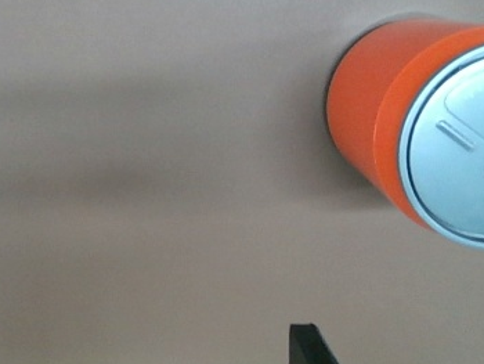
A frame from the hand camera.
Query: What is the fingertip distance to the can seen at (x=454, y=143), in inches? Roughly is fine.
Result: My estimate: 13 inches.
